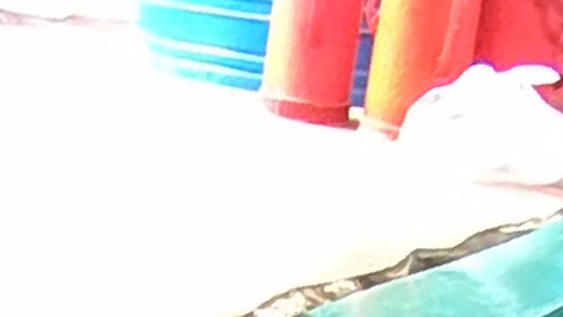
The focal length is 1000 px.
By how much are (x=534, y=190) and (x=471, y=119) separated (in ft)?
0.466

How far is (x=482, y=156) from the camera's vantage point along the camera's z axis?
52.64 inches

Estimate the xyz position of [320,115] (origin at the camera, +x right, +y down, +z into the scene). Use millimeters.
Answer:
(64, -71, 1665)

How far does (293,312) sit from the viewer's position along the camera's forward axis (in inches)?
28.81

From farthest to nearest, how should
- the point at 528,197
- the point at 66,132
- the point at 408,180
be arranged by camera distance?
the point at 66,132 > the point at 408,180 > the point at 528,197

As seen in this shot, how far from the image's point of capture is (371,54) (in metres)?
1.676

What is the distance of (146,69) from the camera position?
6.932 feet

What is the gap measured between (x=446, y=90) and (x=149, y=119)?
518 mm

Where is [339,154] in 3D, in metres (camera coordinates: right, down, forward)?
(0.089, -0.005, 1.519)

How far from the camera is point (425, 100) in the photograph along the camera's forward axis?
146.1 centimetres

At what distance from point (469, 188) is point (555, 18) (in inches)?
15.86

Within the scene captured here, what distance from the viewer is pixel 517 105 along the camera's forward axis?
130.3 cm

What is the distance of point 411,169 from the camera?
4.673ft

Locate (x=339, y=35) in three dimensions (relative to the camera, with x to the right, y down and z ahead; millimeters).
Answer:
(97, -204, 1653)

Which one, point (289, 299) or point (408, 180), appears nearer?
point (289, 299)

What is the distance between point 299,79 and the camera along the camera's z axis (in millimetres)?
1671

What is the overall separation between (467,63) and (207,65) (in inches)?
30.78

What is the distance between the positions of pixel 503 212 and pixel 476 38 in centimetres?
38.2

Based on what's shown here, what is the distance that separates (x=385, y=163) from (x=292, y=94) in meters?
0.298

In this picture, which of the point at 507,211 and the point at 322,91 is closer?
the point at 507,211

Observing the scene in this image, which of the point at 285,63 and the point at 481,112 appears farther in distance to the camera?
the point at 285,63

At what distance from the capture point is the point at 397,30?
1.576 metres

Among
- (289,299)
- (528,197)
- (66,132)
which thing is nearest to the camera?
(289,299)
